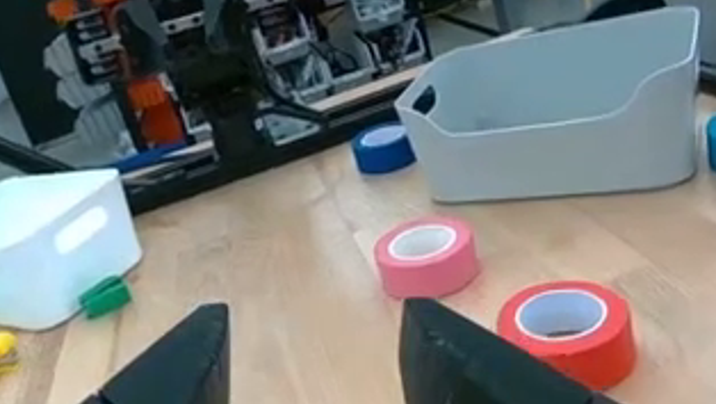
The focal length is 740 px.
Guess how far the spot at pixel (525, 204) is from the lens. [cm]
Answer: About 54.3cm.
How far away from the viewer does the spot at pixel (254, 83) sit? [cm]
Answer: It's 73.7cm away.
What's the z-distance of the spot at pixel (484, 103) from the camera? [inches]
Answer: Somewhere near 26.1in.
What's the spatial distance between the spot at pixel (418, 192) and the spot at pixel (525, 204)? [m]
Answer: About 0.095m apart.
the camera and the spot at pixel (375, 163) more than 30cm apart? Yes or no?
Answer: yes
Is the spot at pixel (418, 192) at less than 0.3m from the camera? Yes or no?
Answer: no
